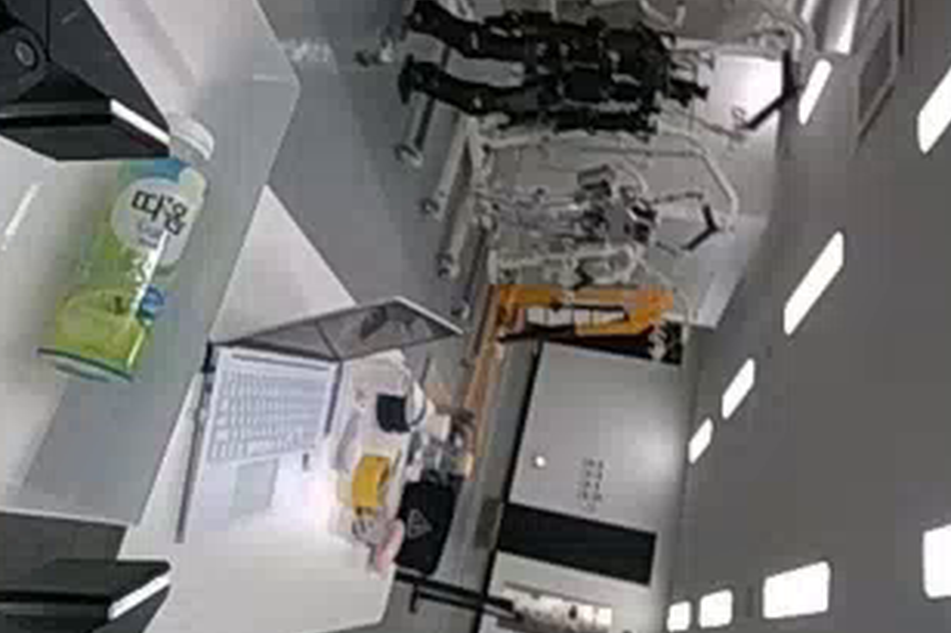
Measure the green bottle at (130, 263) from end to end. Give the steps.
Actual span ≈ 19.0 cm
Edge pixels: (80, 375), (194, 125)
Span in the image = √((194 − 80)² + (375 − 125)²) = 275 px
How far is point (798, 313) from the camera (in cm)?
549.7
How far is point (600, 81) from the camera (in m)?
2.841
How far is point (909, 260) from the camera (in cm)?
384.4
